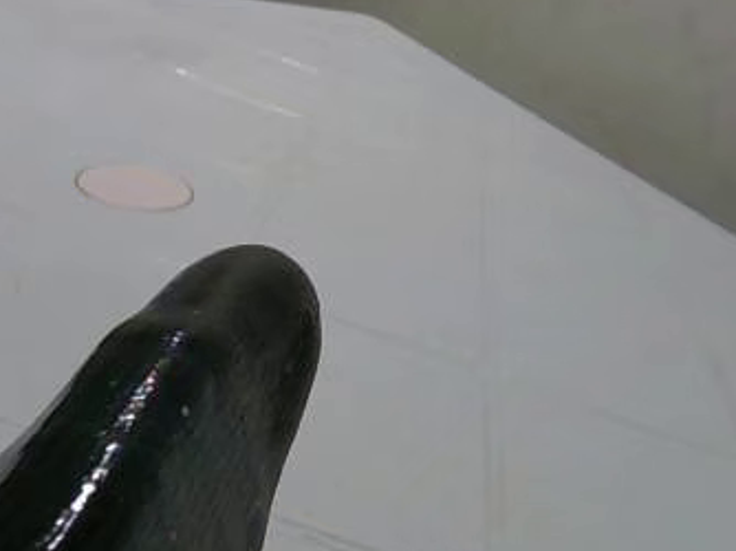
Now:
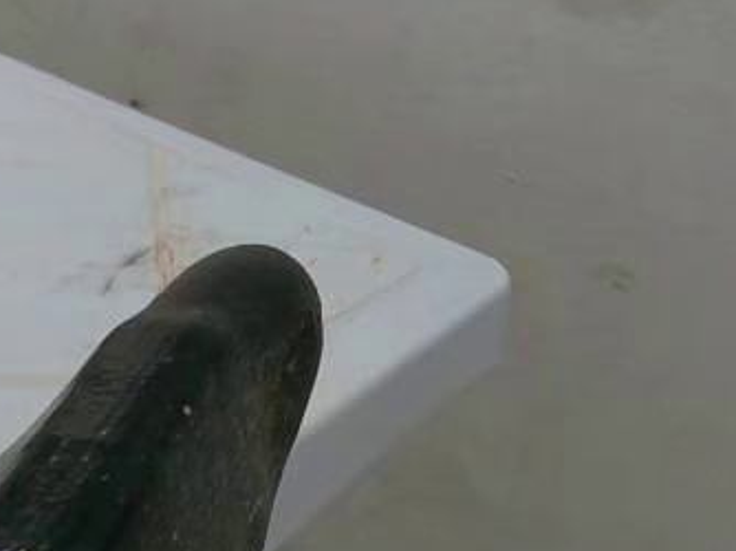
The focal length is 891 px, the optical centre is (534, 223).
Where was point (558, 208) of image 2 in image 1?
out of view
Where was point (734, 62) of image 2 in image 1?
out of view
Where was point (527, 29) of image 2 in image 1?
out of view
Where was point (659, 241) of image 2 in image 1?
out of view
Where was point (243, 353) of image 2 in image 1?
on the gripper
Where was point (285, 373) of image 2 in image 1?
on the gripper
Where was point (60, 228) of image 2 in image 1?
out of view
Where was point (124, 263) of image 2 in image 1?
out of view
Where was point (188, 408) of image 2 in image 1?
on the gripper
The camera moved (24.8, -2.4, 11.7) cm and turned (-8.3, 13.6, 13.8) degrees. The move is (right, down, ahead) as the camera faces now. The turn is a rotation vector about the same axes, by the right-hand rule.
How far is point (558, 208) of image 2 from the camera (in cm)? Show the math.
In image 1: out of view, so can't triangulate
Depth ≈ 51.7 cm
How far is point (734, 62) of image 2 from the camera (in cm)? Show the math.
In image 1: out of view, so can't triangulate
Depth ≈ 44.5 cm
